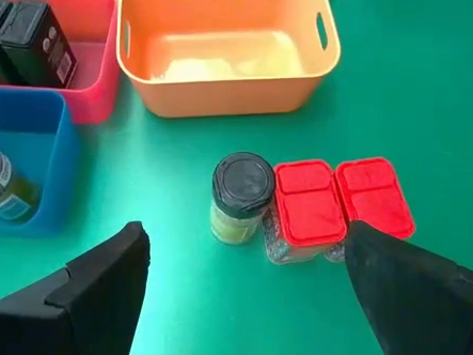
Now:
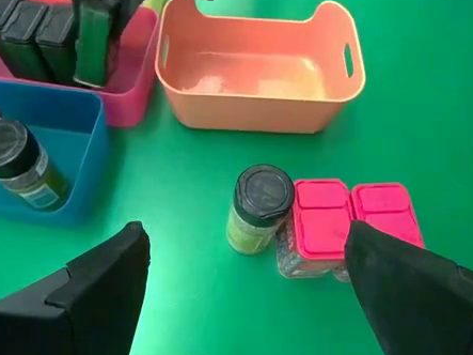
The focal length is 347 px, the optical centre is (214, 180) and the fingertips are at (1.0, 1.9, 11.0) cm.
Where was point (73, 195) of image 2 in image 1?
[44, 202]
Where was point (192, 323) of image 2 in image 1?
[184, 318]
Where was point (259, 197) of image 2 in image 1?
[239, 188]
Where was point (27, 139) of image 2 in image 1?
out of view
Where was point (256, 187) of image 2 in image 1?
[235, 178]
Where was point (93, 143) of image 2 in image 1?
[59, 144]
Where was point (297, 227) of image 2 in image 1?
[282, 214]
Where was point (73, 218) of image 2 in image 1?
[48, 226]
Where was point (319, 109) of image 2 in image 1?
[297, 86]
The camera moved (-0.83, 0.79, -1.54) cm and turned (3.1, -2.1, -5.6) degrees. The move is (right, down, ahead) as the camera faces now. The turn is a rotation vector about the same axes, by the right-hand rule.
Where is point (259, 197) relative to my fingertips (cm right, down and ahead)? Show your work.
Same point in image 1: (239, 188)
Lens distortion: small
Corrected for the turn = (239, 188) rotated by (-3.1, 2.1, 5.6) degrees = (250, 210)
Shift in y = 210 − 197 = 13 px
Pixels from centre = 210 − 180 = 30 px
Depth = (focal length × move down − pixels from centre × move ahead) ÷ shift = (347 × 0.79 − 30 × (-1.54)) ÷ 13 = (274.13 − (-46.2)) ÷ 13 = 320.33 ÷ 13 = 24.6 cm
Right of the camera = (x − centre x) × depth ÷ focal length = (259 − 214) × 24.6 ÷ 347 = 3.2 cm
Down from the camera = (y − centre y) × depth ÷ focal length = (197 − 180) × 24.6 ÷ 347 = 1.2 cm
Offset = (right, down, depth) − fingertips = (3.2, 1.2, 24.6) − (1.0, 1.9, 11.0) = (2.2, -0.7, 13.6) cm
Would the fingertips close on that exact spot? no
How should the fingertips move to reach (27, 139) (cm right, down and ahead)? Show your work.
Same point in image 1: out of view, so can't triangulate
Depth ≈ 26.8 cm
Right of the camera ≈ -14.6 cm
Down from the camera ≈ -3.2 cm
Offset = (right, down, depth) − fingertips = (-14.6, -3.2, 26.8) − (1.0, 1.9, 11.0) = (-15.6, -5.1, 15.8) cm
Would the fingertips close on that exact spot? no
